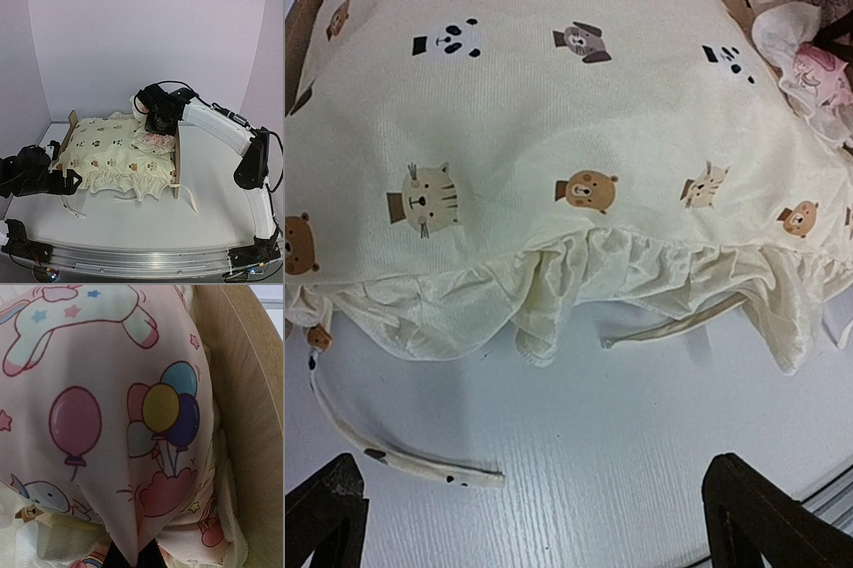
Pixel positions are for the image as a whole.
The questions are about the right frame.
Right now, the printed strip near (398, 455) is 0.199 m from the gripper tips.
